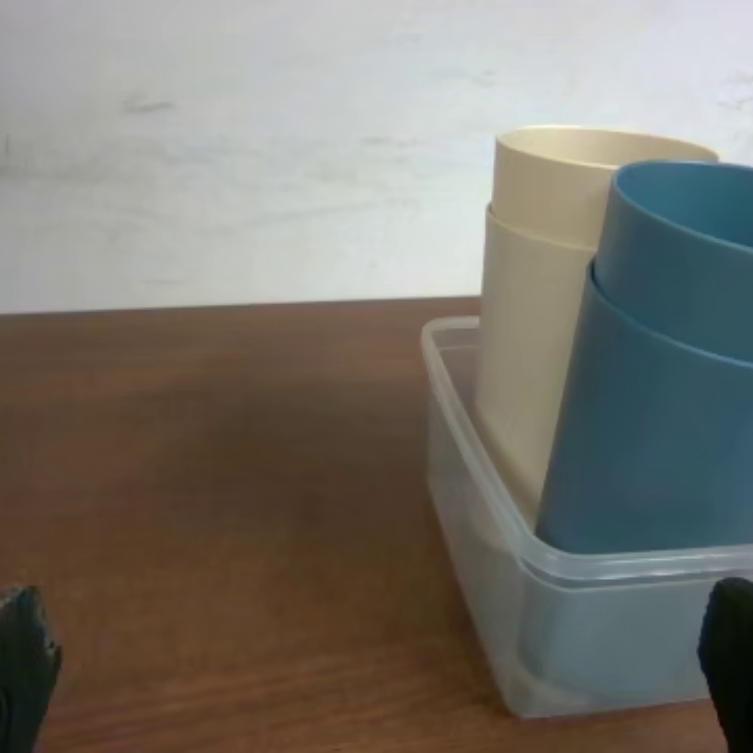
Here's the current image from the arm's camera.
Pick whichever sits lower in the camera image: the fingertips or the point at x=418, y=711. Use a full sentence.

The point at x=418, y=711 is lower in the camera image.

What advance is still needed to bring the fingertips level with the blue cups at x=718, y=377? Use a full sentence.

Projected onto the approach axis, the distance from the fingertips to the blue cups at x=718, y=377 comes to 9.5 centimeters.

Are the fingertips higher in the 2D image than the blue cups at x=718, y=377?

No.

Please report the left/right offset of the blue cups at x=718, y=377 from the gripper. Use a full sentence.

Relative to the jaws, the side-to-side position of the blue cups at x=718, y=377 is 9.1 centimeters right.

